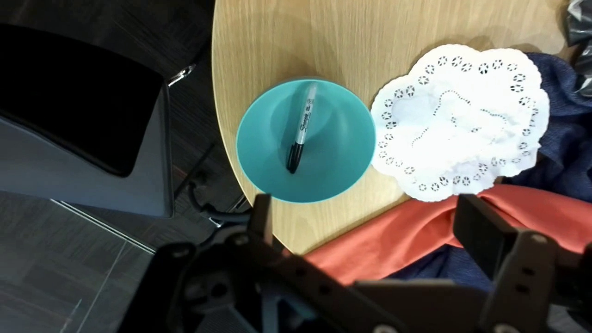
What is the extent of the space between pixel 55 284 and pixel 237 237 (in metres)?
1.959

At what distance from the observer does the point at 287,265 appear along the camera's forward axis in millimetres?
94

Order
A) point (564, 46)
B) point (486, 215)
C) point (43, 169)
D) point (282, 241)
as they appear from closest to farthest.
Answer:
point (486, 215) < point (564, 46) < point (282, 241) < point (43, 169)

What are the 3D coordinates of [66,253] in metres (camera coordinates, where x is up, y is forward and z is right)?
(-0.382, 1.519, -1.039)

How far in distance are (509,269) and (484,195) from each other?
18.37 inches

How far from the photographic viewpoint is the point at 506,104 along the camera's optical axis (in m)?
0.457

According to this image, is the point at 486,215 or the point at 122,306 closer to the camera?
the point at 486,215

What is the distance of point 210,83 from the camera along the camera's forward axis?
115.9cm

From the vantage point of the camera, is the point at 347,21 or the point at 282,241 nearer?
the point at 347,21

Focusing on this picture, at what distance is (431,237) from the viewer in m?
0.543

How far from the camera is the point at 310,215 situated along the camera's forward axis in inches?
21.84

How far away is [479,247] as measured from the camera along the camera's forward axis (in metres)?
0.138

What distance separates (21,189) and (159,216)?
30.4 cm

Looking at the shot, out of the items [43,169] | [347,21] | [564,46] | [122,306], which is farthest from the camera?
[122,306]

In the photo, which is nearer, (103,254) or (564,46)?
(564,46)

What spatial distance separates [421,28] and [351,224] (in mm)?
316

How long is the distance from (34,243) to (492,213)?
1.849m

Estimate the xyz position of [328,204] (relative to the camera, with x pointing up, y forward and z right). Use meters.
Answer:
(-0.059, 0.547, 0.048)

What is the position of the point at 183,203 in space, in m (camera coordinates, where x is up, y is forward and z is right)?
(-0.150, 1.418, -0.480)

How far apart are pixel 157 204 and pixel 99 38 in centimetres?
62.3

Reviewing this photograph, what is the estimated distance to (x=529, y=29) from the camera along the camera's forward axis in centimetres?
42.1

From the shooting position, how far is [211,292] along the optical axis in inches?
4.43

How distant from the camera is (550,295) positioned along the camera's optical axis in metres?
0.084
